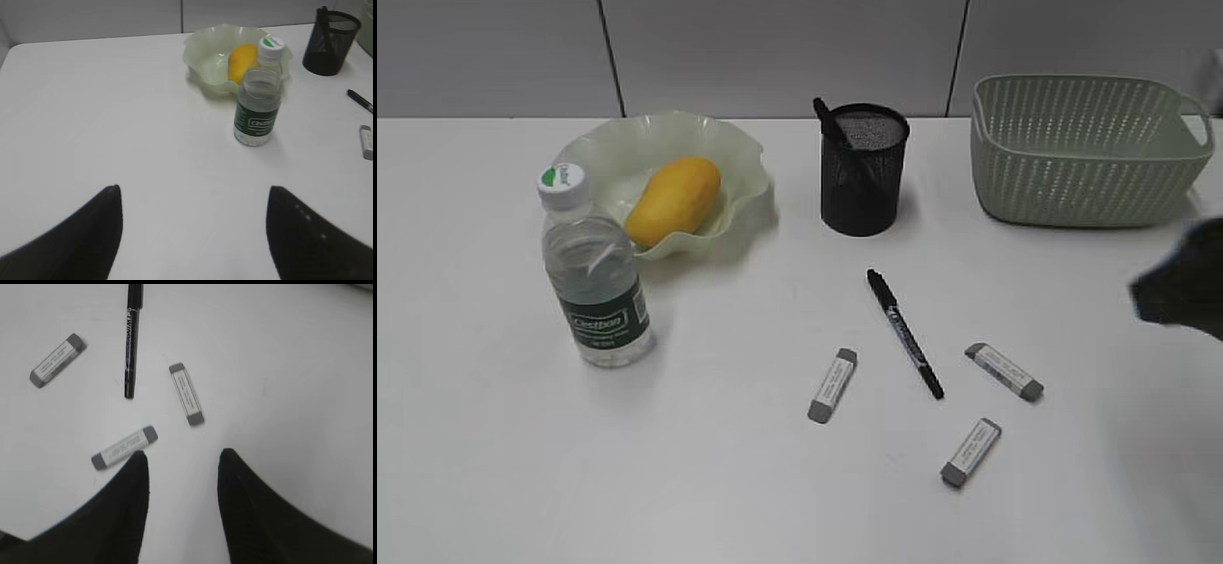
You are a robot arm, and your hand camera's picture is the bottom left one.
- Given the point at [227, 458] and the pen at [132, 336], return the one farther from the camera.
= pen at [132, 336]
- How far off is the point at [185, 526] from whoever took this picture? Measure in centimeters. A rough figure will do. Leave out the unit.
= 26
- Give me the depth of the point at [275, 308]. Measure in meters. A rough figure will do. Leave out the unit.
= 0.30
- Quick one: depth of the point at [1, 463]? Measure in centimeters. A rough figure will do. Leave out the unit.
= 27
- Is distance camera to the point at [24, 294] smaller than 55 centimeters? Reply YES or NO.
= YES
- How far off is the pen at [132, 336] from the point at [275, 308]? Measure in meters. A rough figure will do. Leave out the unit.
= 0.15
